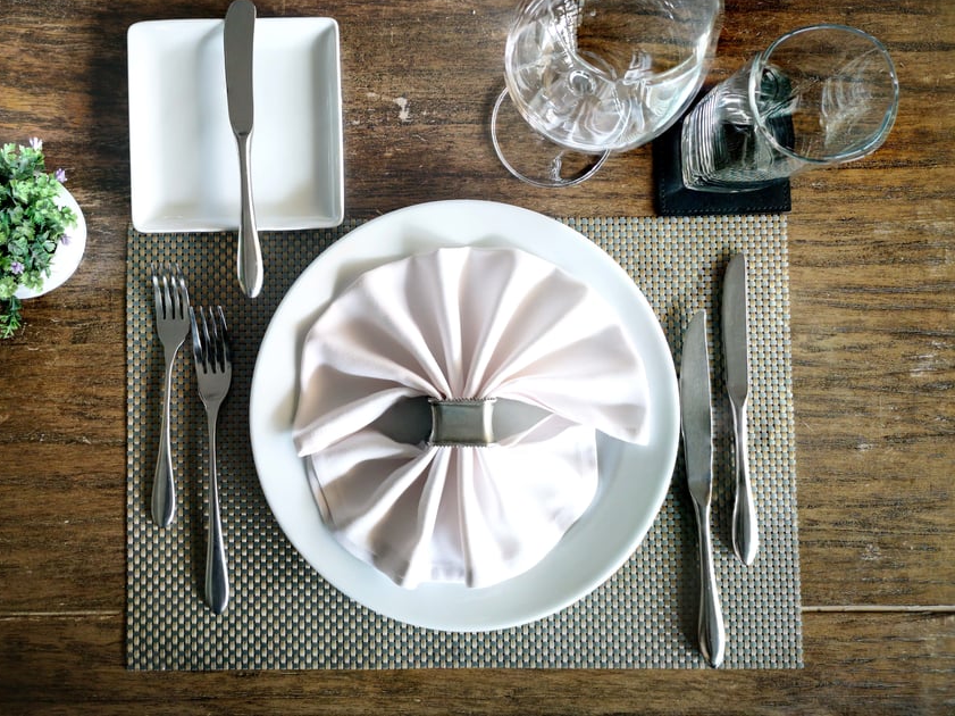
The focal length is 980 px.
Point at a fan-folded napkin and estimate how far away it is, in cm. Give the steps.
Location: (454, 360)
Opposite edges: (335, 534), (591, 289)
Size in the image = sqrt((591 - 335)^2 + (534 - 289)^2) = 354 px
Physical size ≈ 22.0 cm
Depth = focal length * physical size / size in the image = 980 * 22.0 / 354 = 60.9 cm
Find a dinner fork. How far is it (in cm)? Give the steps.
Location: (214, 397)
Opposite edges: (211, 308), (218, 613)
Size in the image = sqrt((218 - 211)^2 + (613 - 308)^2) = 305 px
Physical size ≈ 20.5 cm
Depth = focal length * physical size / size in the image = 980 * 20.5 / 305 = 65.9 cm
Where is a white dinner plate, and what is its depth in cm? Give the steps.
Location: (619, 460)
Opposite edges: (319, 256), (605, 580)
Size in the image = sqrt((605 - 319)^2 + (580 - 256)^2) = 432 px
Physical size ≈ 27.3 cm
Depth = focal length * physical size / size in the image = 980 * 27.3 / 432 = 61.9 cm
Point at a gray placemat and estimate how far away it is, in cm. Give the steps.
Location: (371, 639)
Opposite edges: (126, 511), (794, 466)
Size in the image = sqrt((794 - 126)^2 + (511 - 466)^2) = 670 px
Physical size ≈ 45.6 cm
Depth = focal length * physical size / size in the image = 980 * 45.6 / 670 = 66.7 cm
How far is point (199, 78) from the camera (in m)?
0.67
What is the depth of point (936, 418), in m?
0.68
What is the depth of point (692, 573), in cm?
65.9
